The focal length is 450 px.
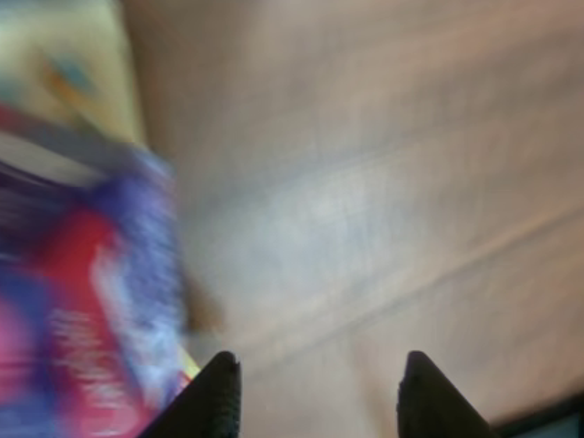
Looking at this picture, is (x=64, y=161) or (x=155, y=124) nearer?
(x=64, y=161)

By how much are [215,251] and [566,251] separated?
9.22 inches

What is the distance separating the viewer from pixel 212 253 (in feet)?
0.838

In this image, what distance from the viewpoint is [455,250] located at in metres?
0.283

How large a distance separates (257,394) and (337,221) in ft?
0.466

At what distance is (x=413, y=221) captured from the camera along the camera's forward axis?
0.267 meters

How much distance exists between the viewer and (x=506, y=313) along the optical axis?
0.318m

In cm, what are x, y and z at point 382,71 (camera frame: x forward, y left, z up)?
(22.1, -4.5, 7.3)

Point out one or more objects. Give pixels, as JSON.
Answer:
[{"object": "purple packet", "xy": [4, 285]}]

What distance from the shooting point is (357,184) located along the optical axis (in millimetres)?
249

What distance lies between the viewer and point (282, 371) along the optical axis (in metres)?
0.309

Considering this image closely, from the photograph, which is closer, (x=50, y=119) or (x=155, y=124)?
(x=50, y=119)

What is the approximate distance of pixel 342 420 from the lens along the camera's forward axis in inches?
13.56

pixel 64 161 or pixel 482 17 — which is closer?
pixel 64 161

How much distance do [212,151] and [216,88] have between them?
0.102ft

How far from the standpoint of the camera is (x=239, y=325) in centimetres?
28.3

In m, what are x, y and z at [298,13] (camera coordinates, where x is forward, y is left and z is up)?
(0.203, -0.003, 0.093)

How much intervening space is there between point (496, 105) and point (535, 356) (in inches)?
8.55
